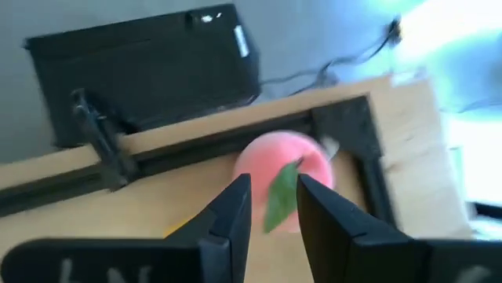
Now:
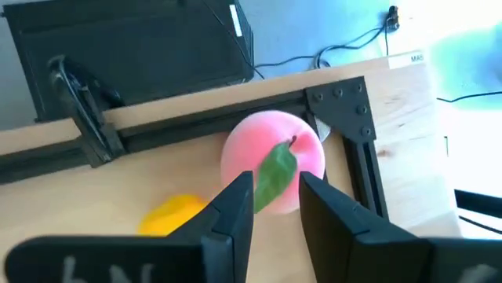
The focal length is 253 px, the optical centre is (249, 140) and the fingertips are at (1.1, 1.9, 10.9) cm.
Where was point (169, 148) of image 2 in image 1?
[183, 170]
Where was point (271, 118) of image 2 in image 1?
[280, 139]
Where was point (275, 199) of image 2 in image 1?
[285, 218]
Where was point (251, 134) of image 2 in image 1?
[260, 155]
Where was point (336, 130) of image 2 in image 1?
[344, 148]
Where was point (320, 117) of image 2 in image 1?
[328, 135]
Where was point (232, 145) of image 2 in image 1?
[243, 165]
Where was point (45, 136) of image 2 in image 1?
[67, 162]
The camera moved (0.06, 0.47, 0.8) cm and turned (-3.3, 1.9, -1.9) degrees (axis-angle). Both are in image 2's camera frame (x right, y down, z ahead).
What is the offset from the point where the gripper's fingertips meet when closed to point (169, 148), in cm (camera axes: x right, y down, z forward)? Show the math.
In image 1: (183, 170)
Lens distortion: small
With the camera's turn undone = (183, 170) rotated by (3.3, -1.9, 1.9) degrees = (174, 153)
Shift in x = 174 - 169 = 5 px, too small to triangulate
Estimated depth ≈ 21.1 cm
Right of the camera = (x - centre x) × depth / focal length = (169 - 249) × 21.1 / 253 = -6.7 cm
Down from the camera = (y - centre y) × depth / focal length = (148 - 140) × 21.1 / 253 = 0.7 cm
From the fingertips = (right, down, depth) - fingertips = (-6.7, 0.7, 21.1) - (1.1, 1.9, 10.9) = (-7.8, -1.2, 10.2) cm
Would closing now pinch that exact spot? no
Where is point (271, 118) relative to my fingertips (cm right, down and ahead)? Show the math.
In image 1: (280, 139)
Lens distortion: small
With the camera's turn undone = (280, 139) rotated by (3.3, -1.9, 1.9) degrees = (272, 125)
Shift in y = 125 - 118 = 7 px, too small to triangulate
Estimated depth ≈ 17.1 cm
Right of the camera = (x - centre x) × depth / focal length = (271 - 249) × 17.1 / 253 = 1.5 cm
Down from the camera = (y - centre y) × depth / focal length = (118 - 140) × 17.1 / 253 = -1.5 cm
From the fingertips = (right, down, depth) - fingertips = (1.5, -1.5, 17.1) - (1.1, 1.9, 10.9) = (0.4, -3.4, 6.2) cm
Would closing now pinch that exact spot? no
